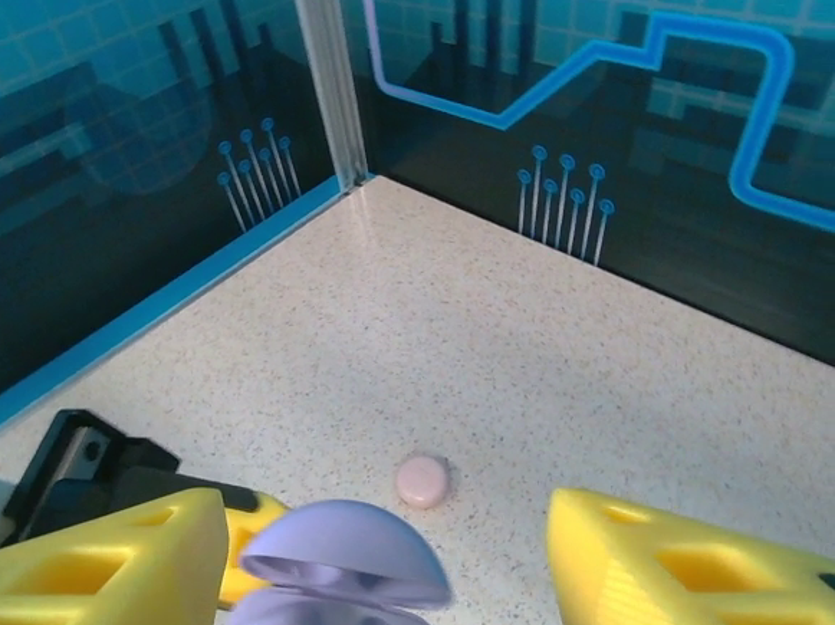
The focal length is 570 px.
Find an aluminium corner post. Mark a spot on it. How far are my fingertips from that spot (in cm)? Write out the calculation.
Where the fingertips would meet: pixel (385, 516), depth ≈ 9.3 cm
Aluminium corner post: pixel (325, 73), depth ≈ 81.7 cm
Forward = object depth − fingertip depth = 81.7 − 9.3 = 72.4 cm
Right of the fingertips ≈ -7.7 cm
Down from the fingertips ≈ -37.5 cm
Straight-line distance = √(forward² + right² + down²) = √(72.4² + (-7.7)² + (-37.5)²) = 81.9 cm
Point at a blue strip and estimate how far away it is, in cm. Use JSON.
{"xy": [161, 303], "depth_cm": 77.4}
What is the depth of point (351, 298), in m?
0.714
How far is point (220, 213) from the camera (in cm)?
81.7
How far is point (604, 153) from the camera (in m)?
0.601
